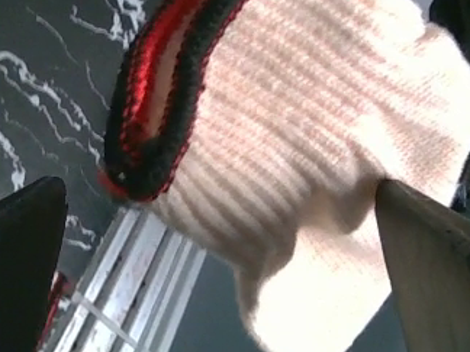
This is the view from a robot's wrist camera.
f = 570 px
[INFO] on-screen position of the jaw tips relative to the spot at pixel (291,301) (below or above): above
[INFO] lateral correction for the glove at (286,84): right
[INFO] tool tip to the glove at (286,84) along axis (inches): 0.4
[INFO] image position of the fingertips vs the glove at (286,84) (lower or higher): lower
